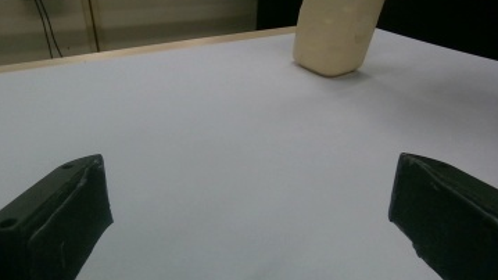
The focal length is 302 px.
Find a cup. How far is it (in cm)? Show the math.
Position in the image: (340, 27)
Opposite edges: (298, 19), (372, 35)
Apparent size = sqrt((372 - 298)^2 + (35 - 19)^2) = 76 px
Real size: about 9.9 cm
Distance = focal length * real size / apparent size = 302 * 9.9 / 76 = 39.3 cm
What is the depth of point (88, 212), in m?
0.078
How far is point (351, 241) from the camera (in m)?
0.190
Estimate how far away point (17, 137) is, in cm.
26.0
